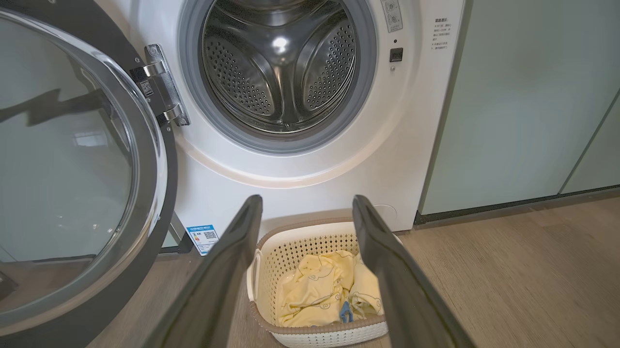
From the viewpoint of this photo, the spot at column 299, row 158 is 521 mm away.
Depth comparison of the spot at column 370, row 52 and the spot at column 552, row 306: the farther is the spot at column 552, row 306.
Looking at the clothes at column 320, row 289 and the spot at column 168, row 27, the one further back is the clothes at column 320, row 289.
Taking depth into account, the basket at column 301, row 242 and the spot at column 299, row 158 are 212 mm apart.
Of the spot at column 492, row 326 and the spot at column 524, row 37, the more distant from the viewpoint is the spot at column 492, row 326.
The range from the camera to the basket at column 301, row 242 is 582 mm.
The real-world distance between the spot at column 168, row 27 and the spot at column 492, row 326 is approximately 822 mm.
